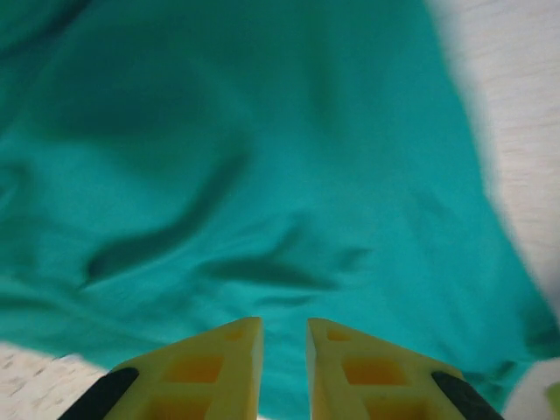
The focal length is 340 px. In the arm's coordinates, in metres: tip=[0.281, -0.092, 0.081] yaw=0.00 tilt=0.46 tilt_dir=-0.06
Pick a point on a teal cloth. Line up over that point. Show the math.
Teal cloth: pixel (216, 162)
Going straight down, the gripper lands at: (219, 226)
Offset right in the picture ≈ 0.002 m
Offset up in the picture ≈ 0.028 m
Picture right, in the arm's axes = (cos(yaw), sin(yaw)) = (cos(0.00), sin(0.00)) = (1.000, 0.000)
Picture up, in the arm's axes = (-sin(yaw), cos(yaw)) = (0.000, 1.000)
Move = offset right * picture right + offset up * picture up = 0.002 * (1.000, 0.000) + 0.028 * (0.000, 1.000) = (0.002, 0.028) m
Target = tip + move = (0.281, -0.092) + (0.002, 0.028) = (0.283, -0.064) m
Distance to move = sqrt(0.002^2 + 0.028^2) = 0.028 m
Already lined up (within 0.02 m)? 0.028 >= 0.02, so no
